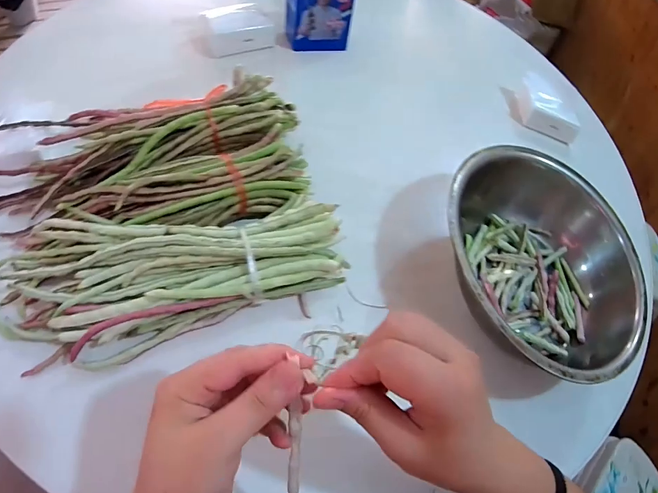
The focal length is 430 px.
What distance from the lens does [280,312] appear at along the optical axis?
0.404m

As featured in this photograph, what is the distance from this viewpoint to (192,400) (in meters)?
0.221

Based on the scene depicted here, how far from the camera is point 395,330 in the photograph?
0.222 meters

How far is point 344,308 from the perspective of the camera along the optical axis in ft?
1.377

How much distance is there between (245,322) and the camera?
392 mm

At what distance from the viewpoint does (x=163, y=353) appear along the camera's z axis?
1.177ft

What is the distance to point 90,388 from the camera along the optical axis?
1.068 ft

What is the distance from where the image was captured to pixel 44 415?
302mm

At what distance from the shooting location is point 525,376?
418 millimetres
